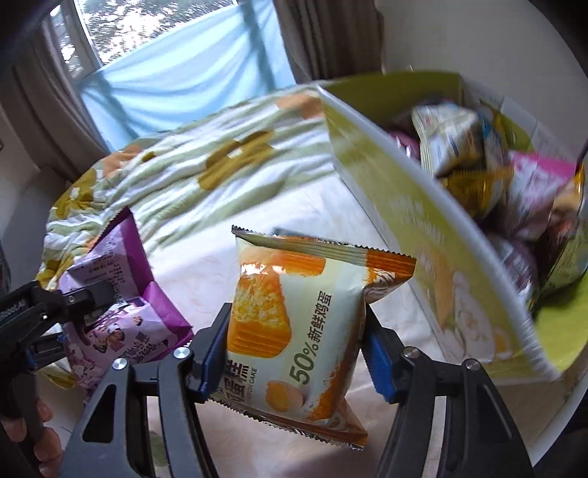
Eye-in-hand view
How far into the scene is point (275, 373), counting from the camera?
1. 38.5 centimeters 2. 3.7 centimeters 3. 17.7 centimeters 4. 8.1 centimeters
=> 4
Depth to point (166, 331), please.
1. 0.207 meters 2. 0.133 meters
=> 2
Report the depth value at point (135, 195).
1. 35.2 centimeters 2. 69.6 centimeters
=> 2
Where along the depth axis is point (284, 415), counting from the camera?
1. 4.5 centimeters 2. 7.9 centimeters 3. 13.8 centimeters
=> 2
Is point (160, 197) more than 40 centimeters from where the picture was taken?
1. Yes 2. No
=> 1
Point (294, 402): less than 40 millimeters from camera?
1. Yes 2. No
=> 2
